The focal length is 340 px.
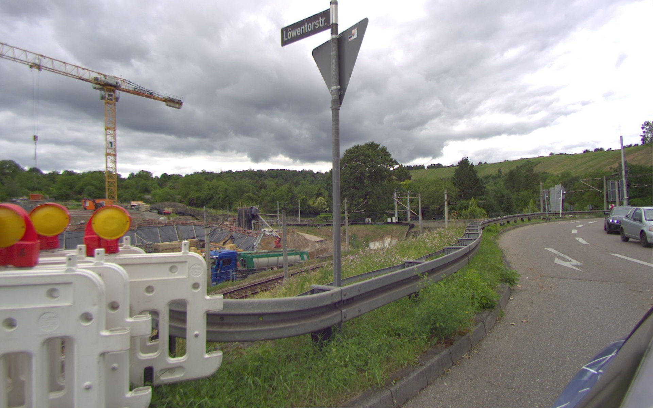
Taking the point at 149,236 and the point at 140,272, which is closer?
the point at 140,272

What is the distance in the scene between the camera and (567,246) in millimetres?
12171

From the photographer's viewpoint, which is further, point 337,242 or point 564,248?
point 337,242

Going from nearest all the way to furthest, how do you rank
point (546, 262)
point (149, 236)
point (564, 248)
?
point (546, 262)
point (564, 248)
point (149, 236)

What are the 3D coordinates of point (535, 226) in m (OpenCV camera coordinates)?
(14.23, 1.69, 22.54)

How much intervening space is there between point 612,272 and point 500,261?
2391 millimetres

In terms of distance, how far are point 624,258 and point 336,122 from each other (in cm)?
1059

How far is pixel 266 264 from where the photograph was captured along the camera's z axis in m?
34.0

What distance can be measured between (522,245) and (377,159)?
65.6m

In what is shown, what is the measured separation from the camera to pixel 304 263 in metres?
32.8

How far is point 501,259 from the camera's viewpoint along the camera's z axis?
793 centimetres

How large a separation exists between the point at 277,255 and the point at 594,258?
2856cm

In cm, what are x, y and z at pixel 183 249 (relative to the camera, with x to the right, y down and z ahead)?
(-2300, 790, 5606)

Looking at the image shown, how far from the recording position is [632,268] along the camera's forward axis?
7805 millimetres

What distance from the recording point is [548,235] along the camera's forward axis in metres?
16.6

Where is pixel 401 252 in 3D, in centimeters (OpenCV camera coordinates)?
(173, 112, 741)

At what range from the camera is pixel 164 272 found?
3902 centimetres

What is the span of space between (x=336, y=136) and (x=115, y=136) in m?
76.1

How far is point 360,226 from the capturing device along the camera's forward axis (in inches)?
2630

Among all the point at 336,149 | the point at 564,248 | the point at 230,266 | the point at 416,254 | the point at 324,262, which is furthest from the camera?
the point at 324,262

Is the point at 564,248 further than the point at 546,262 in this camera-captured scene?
Yes

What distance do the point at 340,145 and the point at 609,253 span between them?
1153 centimetres

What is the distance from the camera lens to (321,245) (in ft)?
207
